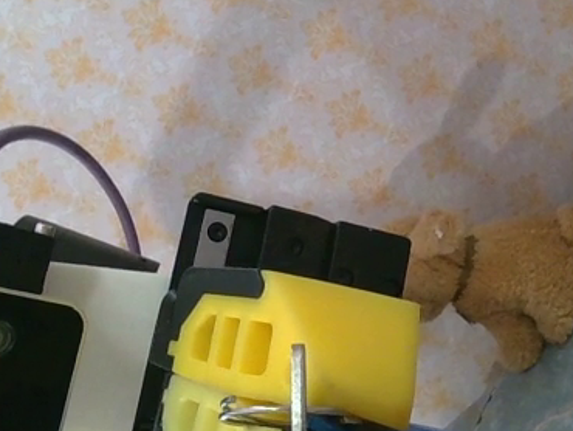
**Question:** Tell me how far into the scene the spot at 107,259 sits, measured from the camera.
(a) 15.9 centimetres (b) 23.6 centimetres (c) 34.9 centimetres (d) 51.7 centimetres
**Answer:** b

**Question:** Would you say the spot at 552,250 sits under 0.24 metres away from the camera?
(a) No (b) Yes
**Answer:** a

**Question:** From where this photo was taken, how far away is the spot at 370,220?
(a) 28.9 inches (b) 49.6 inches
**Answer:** a

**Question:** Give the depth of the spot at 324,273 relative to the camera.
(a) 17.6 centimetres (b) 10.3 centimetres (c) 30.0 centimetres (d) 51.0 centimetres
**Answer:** a

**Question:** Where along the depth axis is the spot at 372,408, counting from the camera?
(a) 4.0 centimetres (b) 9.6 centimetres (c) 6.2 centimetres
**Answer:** b

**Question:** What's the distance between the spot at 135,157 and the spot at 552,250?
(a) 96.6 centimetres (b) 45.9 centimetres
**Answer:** b

